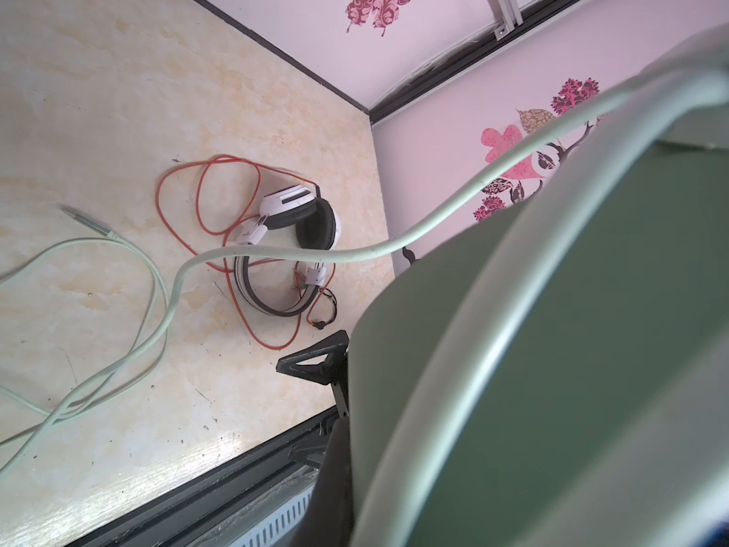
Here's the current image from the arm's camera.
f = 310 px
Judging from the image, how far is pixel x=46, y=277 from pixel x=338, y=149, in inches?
23.9 in.
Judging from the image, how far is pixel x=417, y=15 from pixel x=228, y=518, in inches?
37.7 in.
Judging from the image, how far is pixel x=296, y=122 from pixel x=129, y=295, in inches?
18.4 in.
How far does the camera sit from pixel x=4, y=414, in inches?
11.1 in.
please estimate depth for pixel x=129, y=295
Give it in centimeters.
37.2 cm.
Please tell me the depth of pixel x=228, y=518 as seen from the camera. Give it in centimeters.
42.5 cm.
